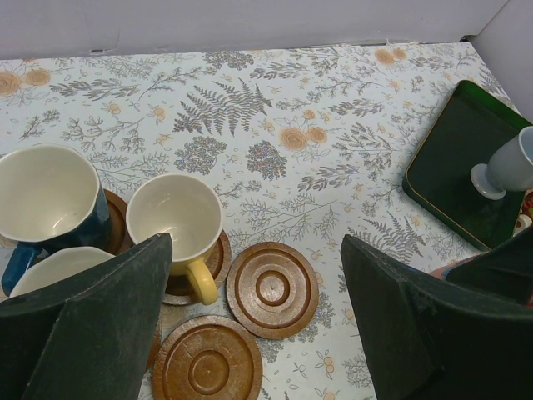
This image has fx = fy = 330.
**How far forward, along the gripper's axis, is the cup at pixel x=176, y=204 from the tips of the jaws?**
4.6 in in the pointing direction.

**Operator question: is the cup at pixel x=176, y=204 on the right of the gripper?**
no

